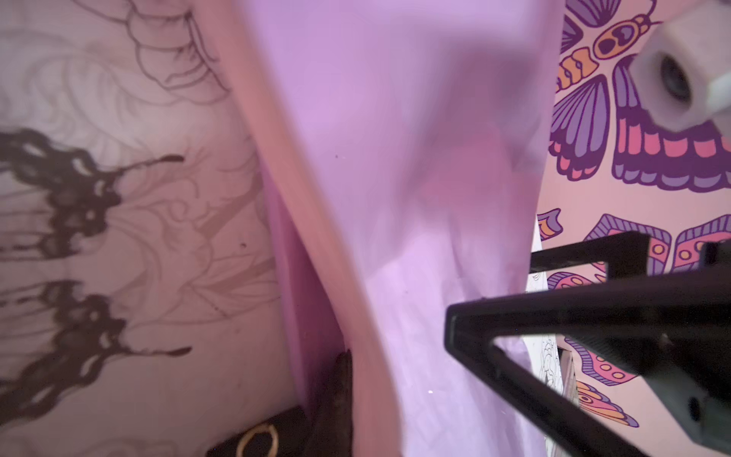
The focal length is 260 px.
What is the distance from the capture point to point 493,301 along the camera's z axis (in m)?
0.077

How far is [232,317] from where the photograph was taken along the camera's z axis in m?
0.073

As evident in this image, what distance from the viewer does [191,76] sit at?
69mm

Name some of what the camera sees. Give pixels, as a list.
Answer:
- black ribbon (256,438)

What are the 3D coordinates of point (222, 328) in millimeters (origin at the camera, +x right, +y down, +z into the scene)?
(-36, 27, 71)

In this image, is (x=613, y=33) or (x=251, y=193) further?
(x=613, y=33)

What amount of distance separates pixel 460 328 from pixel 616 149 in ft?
1.108

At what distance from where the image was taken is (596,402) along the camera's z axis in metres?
0.413

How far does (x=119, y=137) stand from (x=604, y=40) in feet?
1.278

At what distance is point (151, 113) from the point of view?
63 mm

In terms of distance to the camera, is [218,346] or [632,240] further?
[632,240]

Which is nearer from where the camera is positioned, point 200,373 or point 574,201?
point 200,373

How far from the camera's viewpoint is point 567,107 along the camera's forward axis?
0.290m

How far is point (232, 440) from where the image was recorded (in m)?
0.072

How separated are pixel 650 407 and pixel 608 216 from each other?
279 millimetres

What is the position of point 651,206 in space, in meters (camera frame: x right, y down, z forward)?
(0.329, -0.016, 0.280)

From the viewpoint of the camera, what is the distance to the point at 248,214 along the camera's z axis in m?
0.077
